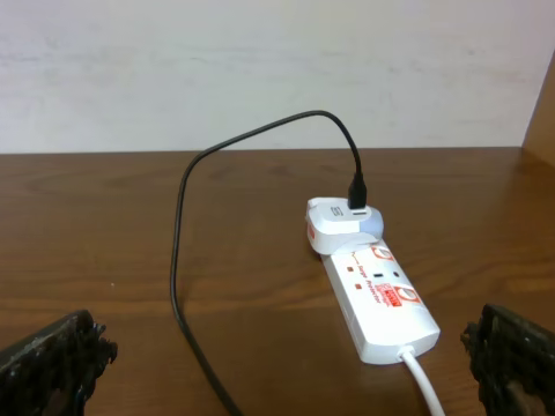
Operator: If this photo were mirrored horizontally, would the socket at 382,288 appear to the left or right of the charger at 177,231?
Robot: left
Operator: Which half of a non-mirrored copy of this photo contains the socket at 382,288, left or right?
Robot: right
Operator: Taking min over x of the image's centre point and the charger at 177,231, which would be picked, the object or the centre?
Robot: the object
